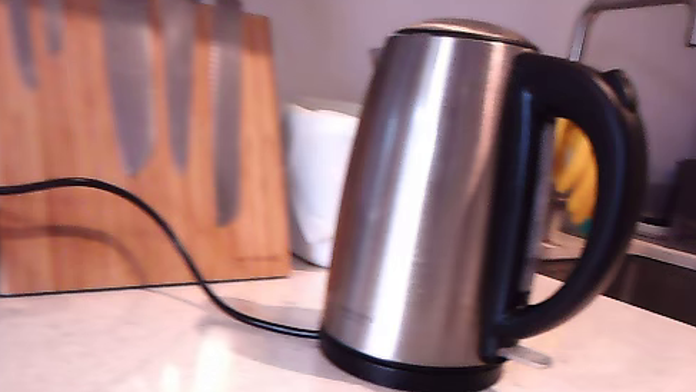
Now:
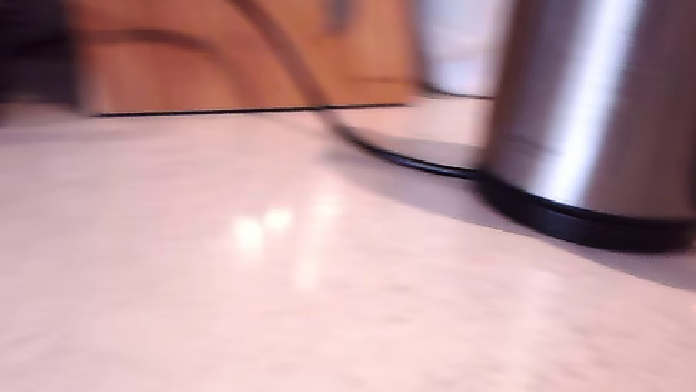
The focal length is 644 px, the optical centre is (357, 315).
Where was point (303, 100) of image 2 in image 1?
[191, 277]
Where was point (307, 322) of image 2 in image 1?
out of view
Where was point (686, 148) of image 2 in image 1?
[462, 315]
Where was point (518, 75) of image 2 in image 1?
[339, 263]
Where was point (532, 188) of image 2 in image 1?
[357, 346]
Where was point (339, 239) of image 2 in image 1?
[198, 391]
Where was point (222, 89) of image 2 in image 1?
[118, 270]
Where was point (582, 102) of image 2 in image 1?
[383, 283]
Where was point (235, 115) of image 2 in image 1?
[130, 290]
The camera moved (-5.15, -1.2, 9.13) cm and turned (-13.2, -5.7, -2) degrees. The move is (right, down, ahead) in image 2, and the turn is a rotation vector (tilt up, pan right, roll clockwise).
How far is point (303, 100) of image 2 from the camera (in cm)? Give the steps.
Match in image 1: (191, 277)
Lens distortion: small
Corrected for the turn = (191, 277) rotated by (13.2, 5.7, 2) degrees = (257, 121)
Shift in x = 257 - 303 = -46 px
Pixels from centre = 257 - 357 = -100 px
Depth = (focal length · move right - pixels from centre · move ahead) / shift = (644 · (-5.15) - (-100) · 9.13) / (-46) = (-3316.6 - (-913)) / (-46) = -2403.6 / (-46) = 52.3 cm
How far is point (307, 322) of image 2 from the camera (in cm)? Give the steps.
Match in image 1: out of view, so can't triangulate
Depth ≈ 26.3 cm
